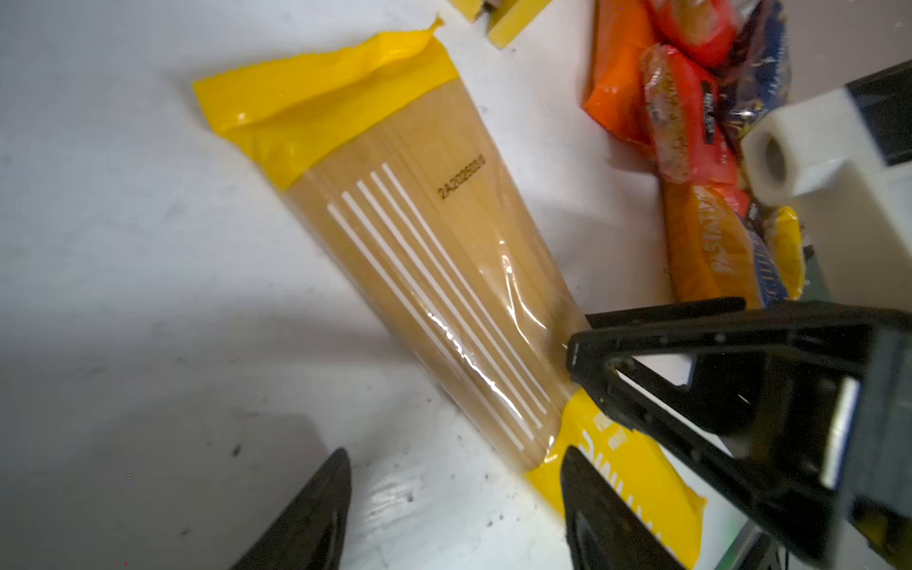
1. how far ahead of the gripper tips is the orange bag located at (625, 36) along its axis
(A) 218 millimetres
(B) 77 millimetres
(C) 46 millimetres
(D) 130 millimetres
A
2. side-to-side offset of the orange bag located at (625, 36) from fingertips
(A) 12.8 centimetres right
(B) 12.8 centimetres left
A
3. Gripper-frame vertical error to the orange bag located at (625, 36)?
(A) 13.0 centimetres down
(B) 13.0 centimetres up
B
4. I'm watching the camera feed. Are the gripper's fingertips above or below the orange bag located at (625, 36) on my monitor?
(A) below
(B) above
A
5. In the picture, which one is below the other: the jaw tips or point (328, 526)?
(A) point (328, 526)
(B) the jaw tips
A
